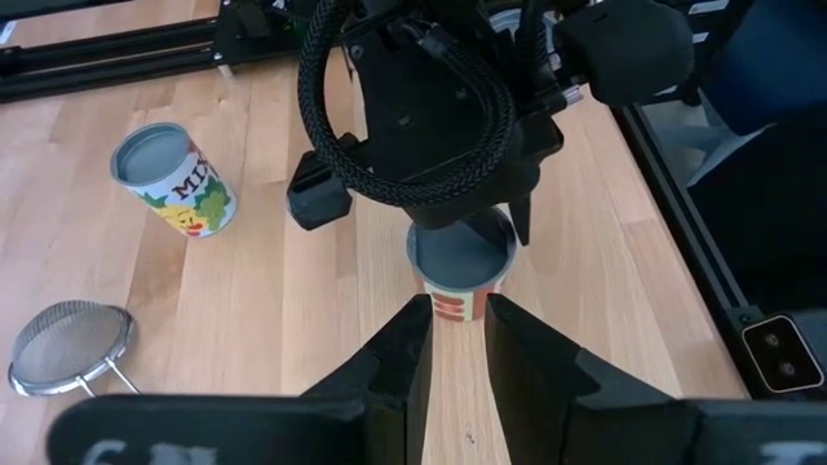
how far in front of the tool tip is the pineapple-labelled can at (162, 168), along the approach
That'd be 22.8 cm.
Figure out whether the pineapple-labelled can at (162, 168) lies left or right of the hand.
left
